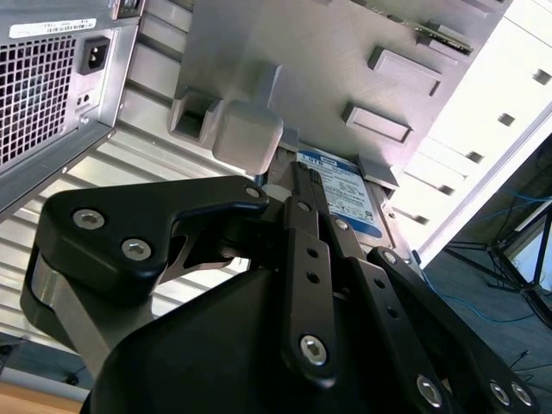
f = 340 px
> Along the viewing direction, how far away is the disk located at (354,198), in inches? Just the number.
9.8
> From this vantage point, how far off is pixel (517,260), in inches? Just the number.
48.0
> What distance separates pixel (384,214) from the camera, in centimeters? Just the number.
24.5
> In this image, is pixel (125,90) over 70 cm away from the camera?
No
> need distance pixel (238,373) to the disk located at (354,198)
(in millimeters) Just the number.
200
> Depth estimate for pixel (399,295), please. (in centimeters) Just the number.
10.7
